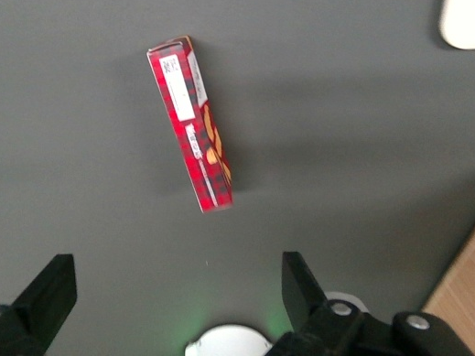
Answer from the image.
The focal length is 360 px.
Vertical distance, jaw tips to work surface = 36.3 centimeters
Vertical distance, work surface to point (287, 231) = 0.0 centimeters
